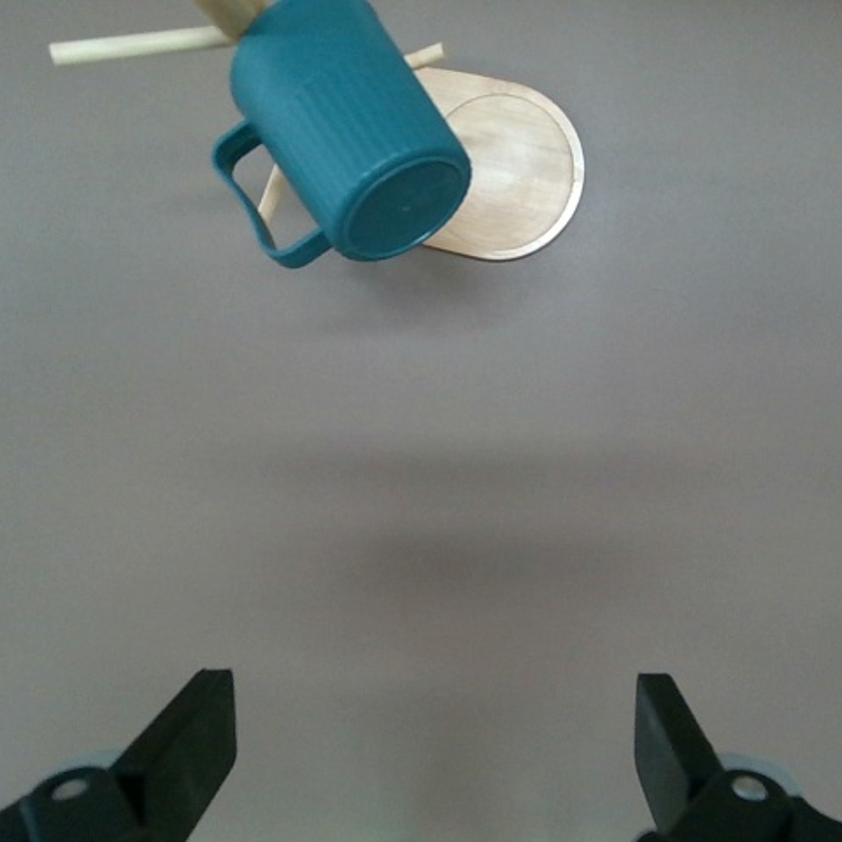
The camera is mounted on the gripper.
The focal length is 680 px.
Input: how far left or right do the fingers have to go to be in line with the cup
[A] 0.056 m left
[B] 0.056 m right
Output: [A]
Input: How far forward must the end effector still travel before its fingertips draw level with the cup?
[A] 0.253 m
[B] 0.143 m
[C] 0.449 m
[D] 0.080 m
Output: [B]
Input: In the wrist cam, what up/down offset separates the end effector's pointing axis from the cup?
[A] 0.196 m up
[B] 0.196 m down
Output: [A]
